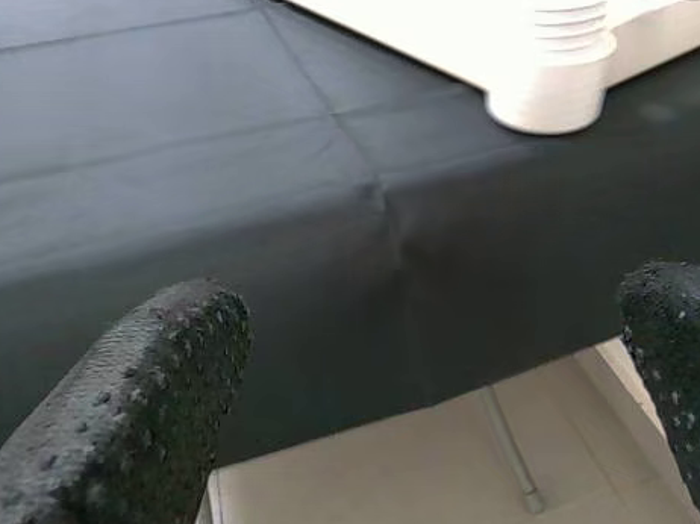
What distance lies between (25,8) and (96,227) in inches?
12.95

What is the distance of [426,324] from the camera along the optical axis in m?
0.26

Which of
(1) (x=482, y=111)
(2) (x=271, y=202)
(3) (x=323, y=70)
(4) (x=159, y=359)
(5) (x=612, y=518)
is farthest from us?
(5) (x=612, y=518)

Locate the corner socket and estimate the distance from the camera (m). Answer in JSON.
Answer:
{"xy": [556, 73], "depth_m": 0.227}

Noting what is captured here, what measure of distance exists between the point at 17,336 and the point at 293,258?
100 mm

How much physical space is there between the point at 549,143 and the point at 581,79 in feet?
0.11

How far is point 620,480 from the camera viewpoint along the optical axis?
83.4 cm

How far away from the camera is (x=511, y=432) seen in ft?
2.96

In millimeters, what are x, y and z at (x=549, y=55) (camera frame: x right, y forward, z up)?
(75, 226, 78)

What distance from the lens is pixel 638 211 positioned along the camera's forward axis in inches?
10.31

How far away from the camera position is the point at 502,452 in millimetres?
887

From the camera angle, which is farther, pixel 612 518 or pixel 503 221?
pixel 612 518

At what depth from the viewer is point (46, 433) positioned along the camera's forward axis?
0.205 ft

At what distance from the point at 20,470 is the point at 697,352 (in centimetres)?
7.9

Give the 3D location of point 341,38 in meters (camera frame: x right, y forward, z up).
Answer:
(-0.005, 0.369, 0.134)

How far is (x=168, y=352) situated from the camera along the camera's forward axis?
7.5 centimetres

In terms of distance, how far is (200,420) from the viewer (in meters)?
0.08

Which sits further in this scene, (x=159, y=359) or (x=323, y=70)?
(x=323, y=70)
